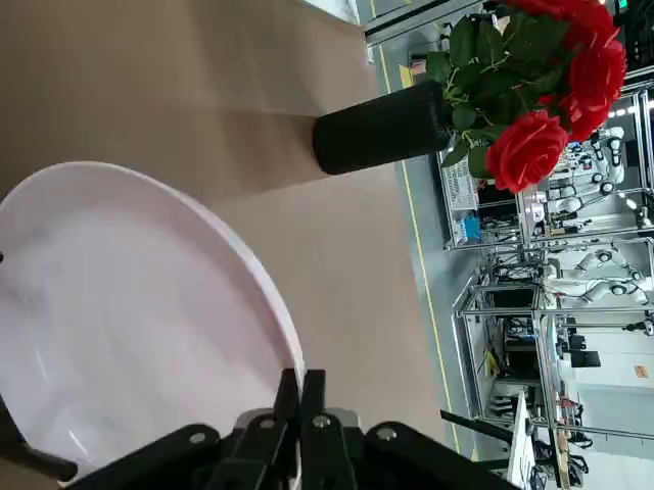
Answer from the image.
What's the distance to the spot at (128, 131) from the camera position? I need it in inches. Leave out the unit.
13.7
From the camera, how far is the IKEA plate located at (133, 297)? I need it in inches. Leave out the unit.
7.1
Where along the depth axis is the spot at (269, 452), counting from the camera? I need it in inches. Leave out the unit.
3.8
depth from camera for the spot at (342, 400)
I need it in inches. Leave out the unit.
23.5
